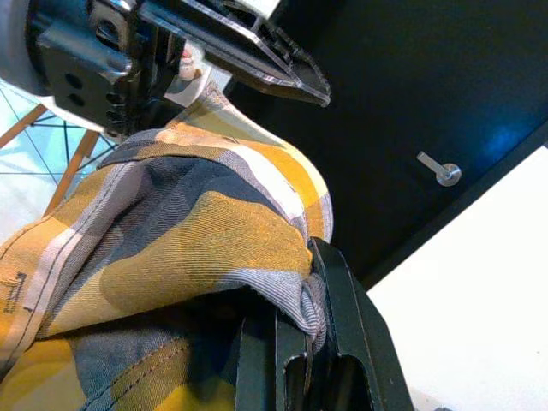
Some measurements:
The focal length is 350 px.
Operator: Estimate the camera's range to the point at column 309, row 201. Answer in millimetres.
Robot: Approximately 120 mm
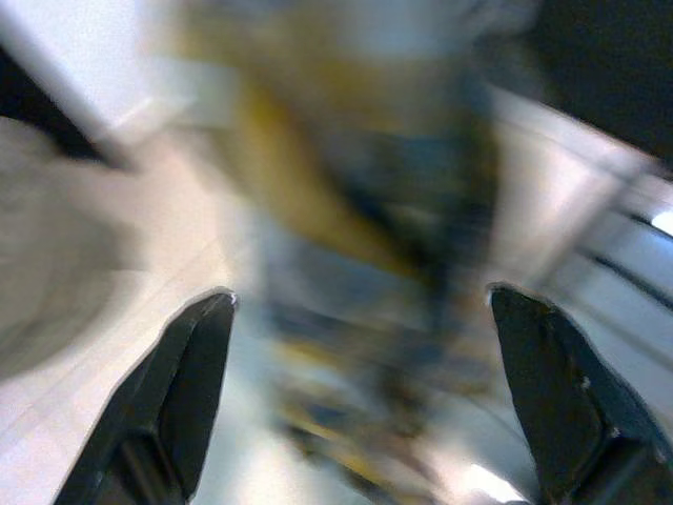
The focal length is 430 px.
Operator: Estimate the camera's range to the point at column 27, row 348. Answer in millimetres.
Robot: Approximately 780 mm
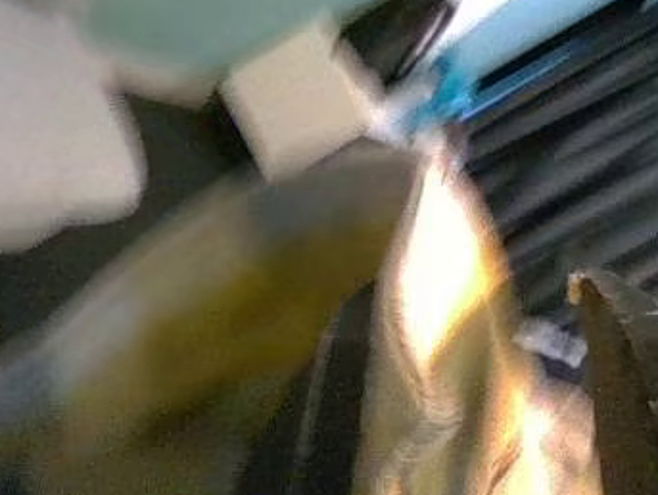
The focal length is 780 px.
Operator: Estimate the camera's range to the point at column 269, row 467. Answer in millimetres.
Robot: Approximately 77 mm
